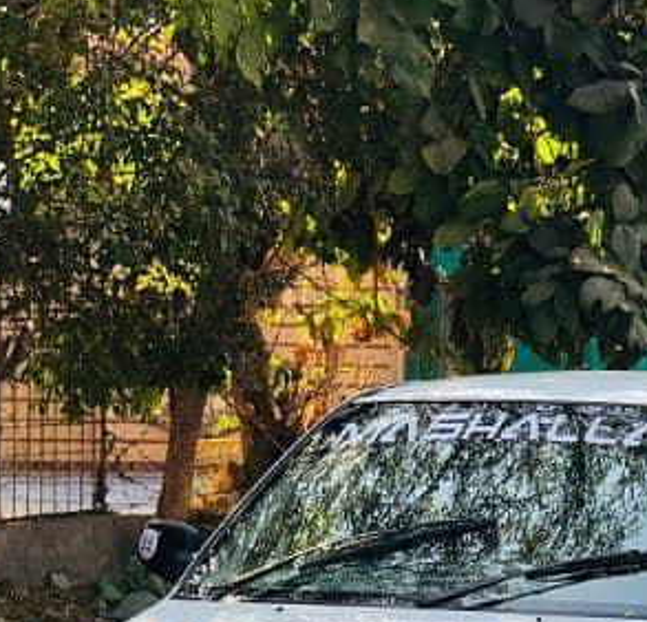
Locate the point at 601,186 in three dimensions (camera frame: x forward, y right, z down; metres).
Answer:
(10.69, 1.40, -0.63)

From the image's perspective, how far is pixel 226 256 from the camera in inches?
454

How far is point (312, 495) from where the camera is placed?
21.0ft

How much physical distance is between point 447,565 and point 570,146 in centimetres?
567

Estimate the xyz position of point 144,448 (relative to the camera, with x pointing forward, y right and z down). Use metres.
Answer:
(13.19, -1.11, 0.86)

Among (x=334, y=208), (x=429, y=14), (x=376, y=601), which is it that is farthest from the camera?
(x=334, y=208)

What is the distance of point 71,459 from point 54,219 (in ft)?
6.05

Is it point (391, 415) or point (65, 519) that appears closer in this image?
point (391, 415)

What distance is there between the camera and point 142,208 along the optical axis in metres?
11.2

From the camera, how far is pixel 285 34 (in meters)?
10.8

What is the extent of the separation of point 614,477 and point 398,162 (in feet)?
18.0

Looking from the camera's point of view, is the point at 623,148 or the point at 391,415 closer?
the point at 391,415

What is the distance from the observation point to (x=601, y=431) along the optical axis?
246 inches

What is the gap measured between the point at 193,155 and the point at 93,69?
668 millimetres

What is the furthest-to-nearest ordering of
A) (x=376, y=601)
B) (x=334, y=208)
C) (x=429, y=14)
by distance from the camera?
1. (x=334, y=208)
2. (x=429, y=14)
3. (x=376, y=601)

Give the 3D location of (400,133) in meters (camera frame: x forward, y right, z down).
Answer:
(11.07, 0.40, -0.92)

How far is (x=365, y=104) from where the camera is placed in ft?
37.7

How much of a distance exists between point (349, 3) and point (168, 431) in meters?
4.06

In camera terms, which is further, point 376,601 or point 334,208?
point 334,208

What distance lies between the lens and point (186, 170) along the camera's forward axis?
11.0 m

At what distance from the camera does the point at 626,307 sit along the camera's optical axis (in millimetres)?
10403

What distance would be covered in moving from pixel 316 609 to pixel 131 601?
6.00 m

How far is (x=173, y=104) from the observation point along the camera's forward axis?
1133 centimetres
